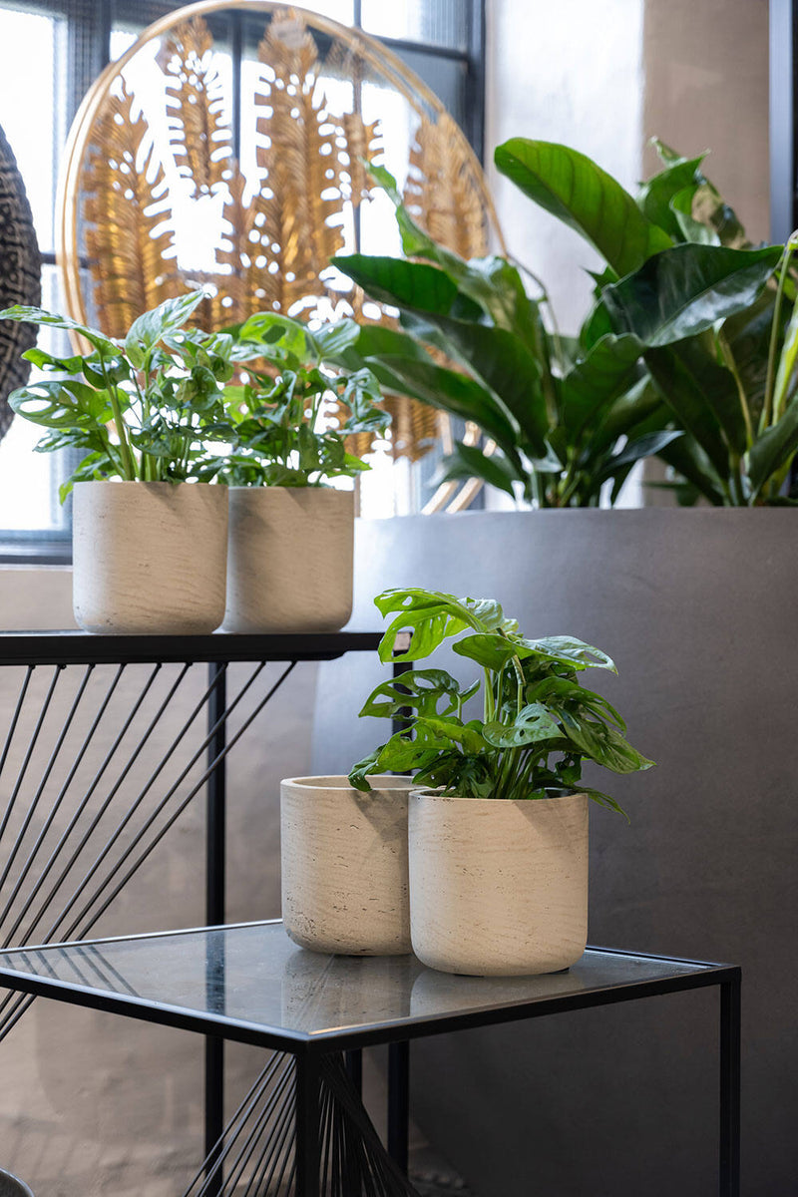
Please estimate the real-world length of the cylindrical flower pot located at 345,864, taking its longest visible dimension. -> approx. 0.16 m
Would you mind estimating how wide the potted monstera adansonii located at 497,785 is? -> approx. 0.25 m
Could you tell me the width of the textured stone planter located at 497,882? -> approx. 0.17 m
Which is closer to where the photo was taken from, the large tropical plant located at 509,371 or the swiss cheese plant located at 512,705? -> the swiss cheese plant
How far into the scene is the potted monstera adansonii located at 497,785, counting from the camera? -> approx. 1.74 m
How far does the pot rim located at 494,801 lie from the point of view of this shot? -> approx. 1.68 m
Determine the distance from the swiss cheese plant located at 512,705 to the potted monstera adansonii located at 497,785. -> approx. 0.07 m
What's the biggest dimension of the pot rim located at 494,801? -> approx. 0.15 m
